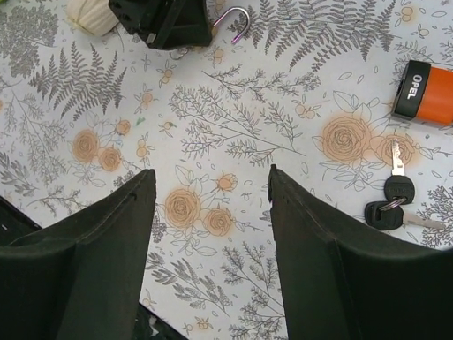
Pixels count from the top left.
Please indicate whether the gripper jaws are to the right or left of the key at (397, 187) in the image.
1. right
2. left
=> 2.
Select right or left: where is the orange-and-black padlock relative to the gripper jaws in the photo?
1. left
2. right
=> 2.
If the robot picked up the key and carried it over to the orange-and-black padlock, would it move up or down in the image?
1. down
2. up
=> 2.
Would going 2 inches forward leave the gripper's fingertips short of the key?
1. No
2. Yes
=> 2.
